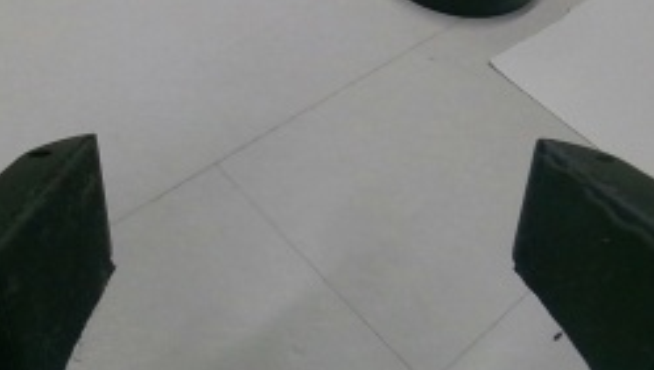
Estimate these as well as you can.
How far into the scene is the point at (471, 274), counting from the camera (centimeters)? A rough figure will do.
about 17 cm
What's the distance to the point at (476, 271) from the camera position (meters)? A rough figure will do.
about 0.17 m
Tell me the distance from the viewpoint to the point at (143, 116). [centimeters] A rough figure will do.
about 19 cm
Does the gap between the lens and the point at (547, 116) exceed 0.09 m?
yes
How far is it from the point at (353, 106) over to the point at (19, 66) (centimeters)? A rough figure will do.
about 12 cm
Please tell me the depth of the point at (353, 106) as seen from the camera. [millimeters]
about 203 mm
